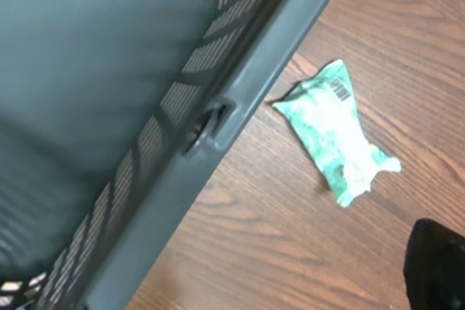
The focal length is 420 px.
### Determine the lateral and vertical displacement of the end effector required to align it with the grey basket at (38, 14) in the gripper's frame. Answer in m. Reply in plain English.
Aligning the claw with the grey basket at (38, 14) in the gripper frame takes 0.138 m left and 0.043 m down.

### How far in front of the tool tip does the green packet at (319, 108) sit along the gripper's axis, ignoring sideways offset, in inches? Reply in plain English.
Counting only the direction the gripper points, the green packet at (319, 108) is ahead of the jaw tips by 12.5 in.

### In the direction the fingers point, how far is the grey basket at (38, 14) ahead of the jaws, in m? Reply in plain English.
The fingertips would come level with the grey basket at (38, 14) after a forward move of 0.338 m.

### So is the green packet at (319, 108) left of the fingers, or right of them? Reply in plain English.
In the photo, the green packet at (319, 108) is found to the right of the gripper.

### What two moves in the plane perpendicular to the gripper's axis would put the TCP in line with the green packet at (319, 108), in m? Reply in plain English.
In the tool frame, pointing the fingers straight at the green packet at (319, 108) calls for a shift of 0.147 m right and 0.136 m down.

